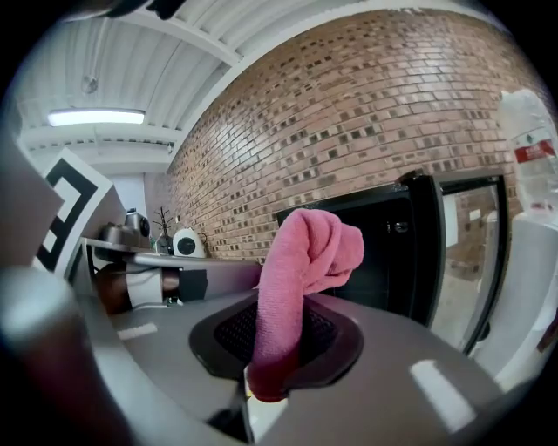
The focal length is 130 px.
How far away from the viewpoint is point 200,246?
4.033ft

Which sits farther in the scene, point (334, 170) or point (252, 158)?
point (252, 158)

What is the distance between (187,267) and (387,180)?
724mm

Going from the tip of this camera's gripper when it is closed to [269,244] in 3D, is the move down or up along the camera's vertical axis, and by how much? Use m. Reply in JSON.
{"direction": "down", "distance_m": 0.090}

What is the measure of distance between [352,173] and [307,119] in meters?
0.40

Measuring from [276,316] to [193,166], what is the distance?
183.0cm

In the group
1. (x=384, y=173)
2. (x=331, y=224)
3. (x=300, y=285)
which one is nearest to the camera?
(x=300, y=285)

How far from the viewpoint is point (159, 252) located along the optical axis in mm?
1762

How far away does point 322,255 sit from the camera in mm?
94

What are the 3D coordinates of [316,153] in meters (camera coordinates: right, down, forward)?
(0.190, -0.373, 0.640)

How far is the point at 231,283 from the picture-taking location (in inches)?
3.93

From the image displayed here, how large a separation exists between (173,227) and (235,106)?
7.772 feet

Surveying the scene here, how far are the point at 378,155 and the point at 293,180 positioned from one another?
46.0 cm

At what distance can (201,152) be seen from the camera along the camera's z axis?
122.0 centimetres

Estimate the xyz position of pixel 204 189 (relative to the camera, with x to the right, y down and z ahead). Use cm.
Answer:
(-80.5, -36.4, 126.2)

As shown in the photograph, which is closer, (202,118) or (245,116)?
(245,116)

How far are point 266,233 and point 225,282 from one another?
0.81 metres

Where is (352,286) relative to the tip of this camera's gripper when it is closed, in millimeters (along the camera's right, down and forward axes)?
(362, 254, 457)

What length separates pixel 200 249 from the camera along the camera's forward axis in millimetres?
1236

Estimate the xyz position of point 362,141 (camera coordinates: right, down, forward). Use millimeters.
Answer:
(392, -394, 510)

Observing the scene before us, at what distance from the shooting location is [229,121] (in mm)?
933

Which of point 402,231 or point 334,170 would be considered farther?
point 334,170

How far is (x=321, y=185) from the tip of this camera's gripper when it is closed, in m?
0.65

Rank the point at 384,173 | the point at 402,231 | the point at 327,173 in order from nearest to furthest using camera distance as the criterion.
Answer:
the point at 402,231
the point at 384,173
the point at 327,173

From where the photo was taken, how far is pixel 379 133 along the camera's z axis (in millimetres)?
458

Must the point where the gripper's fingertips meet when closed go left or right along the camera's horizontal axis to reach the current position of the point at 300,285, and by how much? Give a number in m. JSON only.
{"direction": "right", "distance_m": 0.020}

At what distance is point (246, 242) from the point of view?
1031 mm
